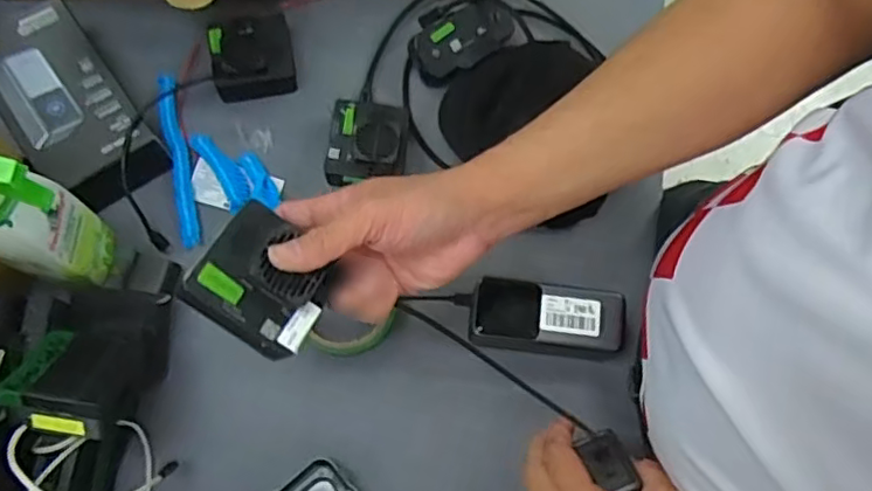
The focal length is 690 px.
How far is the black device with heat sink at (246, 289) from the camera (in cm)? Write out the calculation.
Endpoints: (207, 248), (316, 322)
Actual span ≈ 7.9 cm
Apparent span = √((316 − 207)² + (322 − 248)²) = 132 px
Depth = focal length × actual span / apparent span = 690 × 7.9 / 132 = 41.3 cm
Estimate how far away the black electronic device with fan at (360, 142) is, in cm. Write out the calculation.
Endpoints: (345, 99), (345, 185)
Actual span ≈ 8.2 cm
Apparent span = 185 − 99 = 86 px
Depth = focal length × actual span / apparent span = 690 × 8.2 / 86 = 65.8 cm
